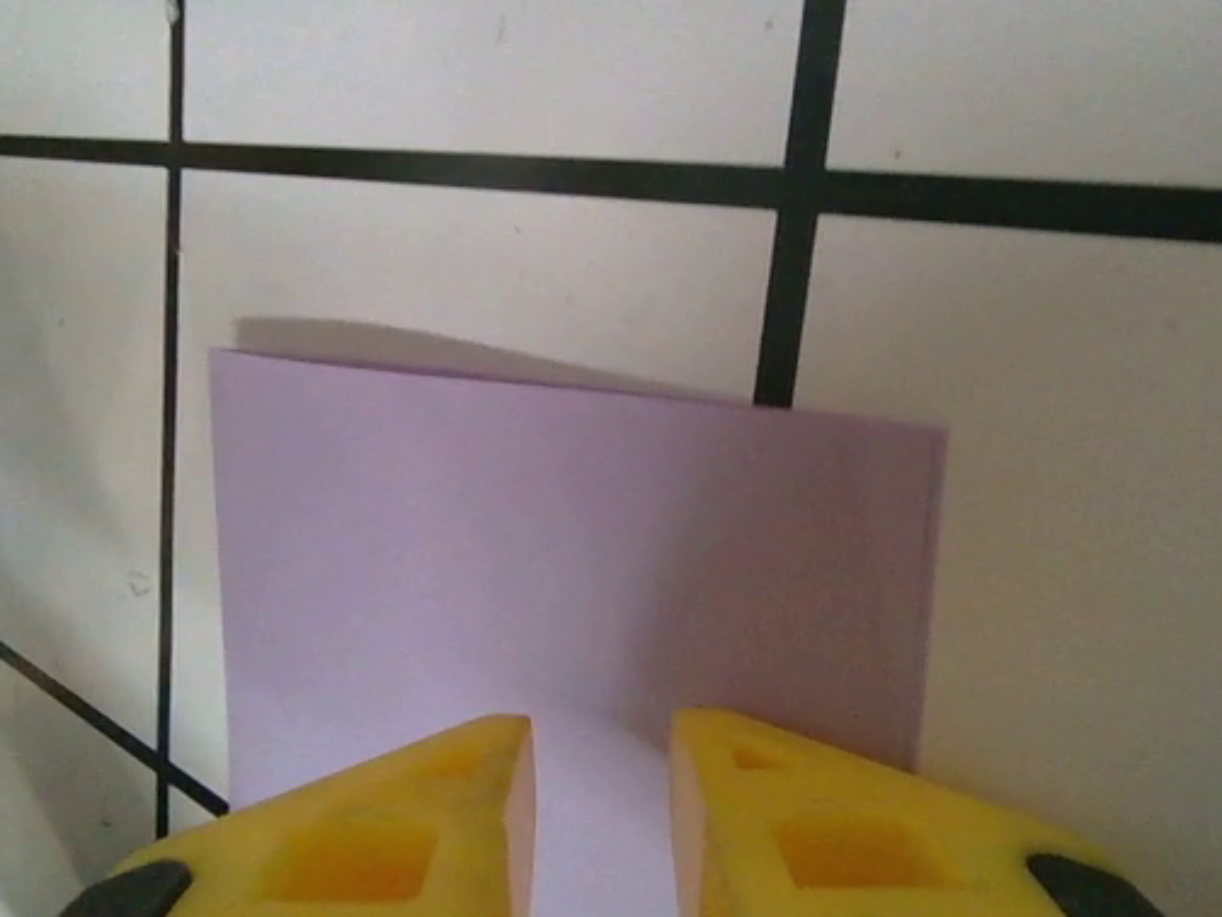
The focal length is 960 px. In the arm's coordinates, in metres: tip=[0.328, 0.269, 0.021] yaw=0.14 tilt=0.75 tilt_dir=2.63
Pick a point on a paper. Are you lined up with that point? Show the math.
Paper: at (452, 549)
Spot straight below the gripper: (640, 738)
Gap right in the picture ≈ -0.024 m
Gap up in the picture ≈ 0.017 m
Picture right, in the arm's axes = (cos(yaw), sin(yaw)) = (cos(0.14), sin(0.14)) = (0.990, 0.140)
Picture up, in the arm's axes = (-sin(yaw), cos(yaw)) = (-0.140, 0.990)
Move = gap right × picture right + gap up × picture up = -0.024 × (0.990, 0.140) + 0.017 × (-0.140, 0.990) = (-0.026, 0.013) m
Goal = tip + move = (0.328, 0.269) + (-0.026, 0.013) = (0.302, 0.282) m
Distance to move = √((-0.026)² + 0.013²) = 0.029 m
Lined up (within 0.02 m)? 0.029 ≥ 0.02, so no
